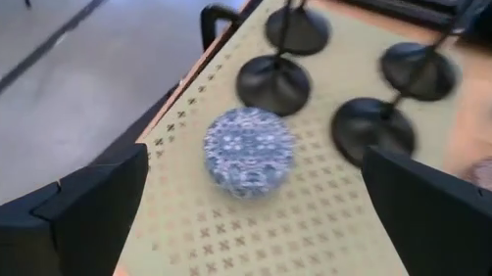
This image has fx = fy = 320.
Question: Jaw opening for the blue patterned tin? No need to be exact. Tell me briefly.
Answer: The estimated width of the blue patterned tin is 2 inches.

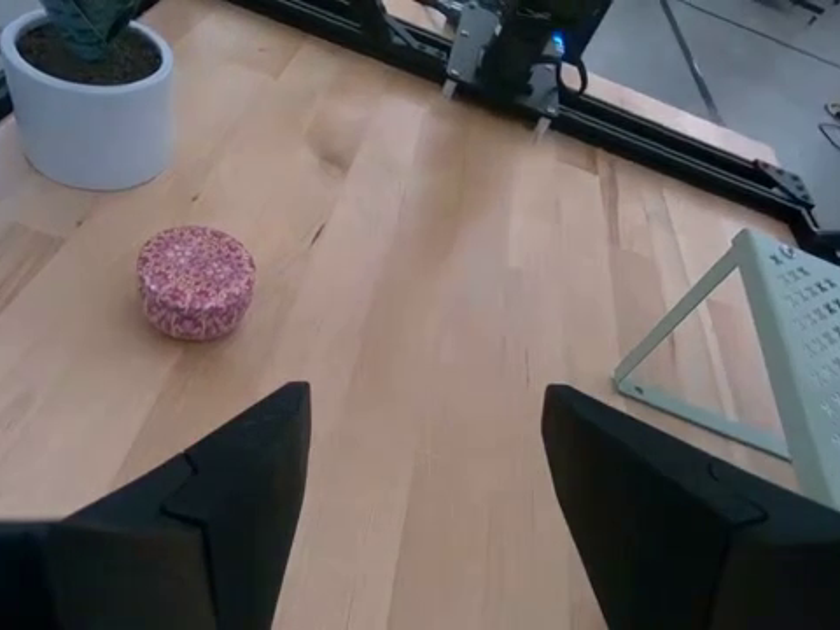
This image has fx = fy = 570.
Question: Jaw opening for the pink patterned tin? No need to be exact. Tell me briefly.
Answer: The estimated width of the pink patterned tin is 2 inches.

